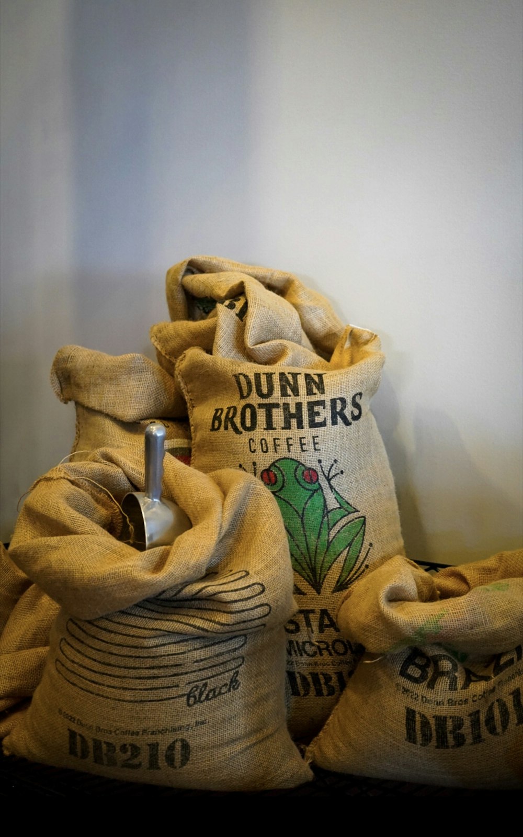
Of the two, the tall burlap sack at pixel (306,487) and pixel (390,136), which one is farther back?
Pixel (390,136).
Find the real distance, not the image one, between the tall burlap sack at pixel (306,487) and the metal coffee scoop at pixel (151,504). Write numbers in words.
Thirty-four centimetres.
Guess how far pixel (390,225) is from the lens. Write numbers in words.
Two hundred eighteen centimetres.
what is distance of the metal coffee scoop to the camera
Write numbers in words.
One hundred sixty-four centimetres.
What depth does the camera see pixel (231,282) at? Write numbers in words.
Two hundred two centimetres.
What's the distance to pixel (80,302) from the camera position? Write numbers in words.
Two hundred fifty centimetres.
